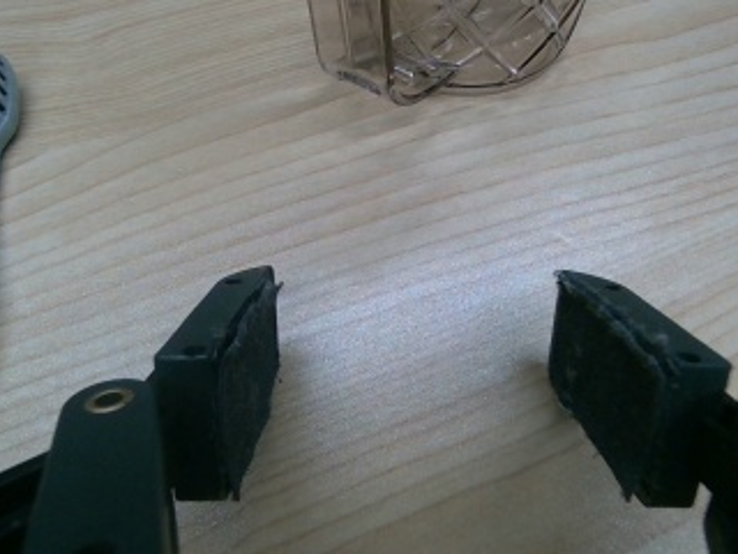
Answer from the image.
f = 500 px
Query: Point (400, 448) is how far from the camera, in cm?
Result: 9.9 centimeters
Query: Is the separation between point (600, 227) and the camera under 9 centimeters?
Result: no
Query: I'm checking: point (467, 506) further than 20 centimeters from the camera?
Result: no
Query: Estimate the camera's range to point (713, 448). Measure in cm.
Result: 6.5 centimeters
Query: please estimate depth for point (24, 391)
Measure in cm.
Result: 10.4 centimeters
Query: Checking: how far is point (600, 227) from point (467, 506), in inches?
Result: 3.0 inches
